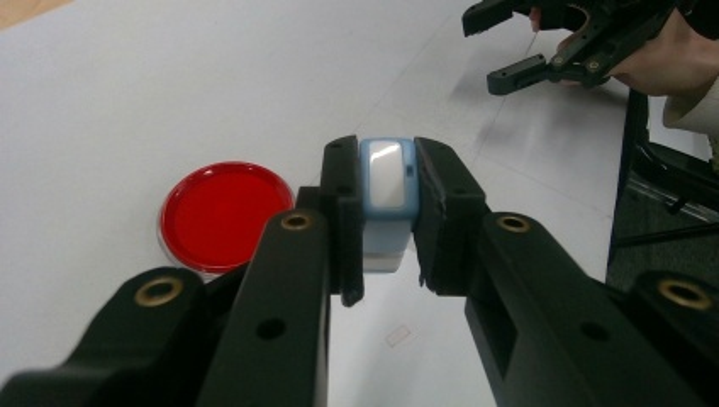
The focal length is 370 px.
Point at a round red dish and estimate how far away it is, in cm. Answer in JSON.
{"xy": [226, 199], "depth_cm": 22.3}
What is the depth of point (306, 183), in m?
0.252
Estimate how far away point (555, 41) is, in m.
0.400
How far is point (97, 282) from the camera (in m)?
0.198
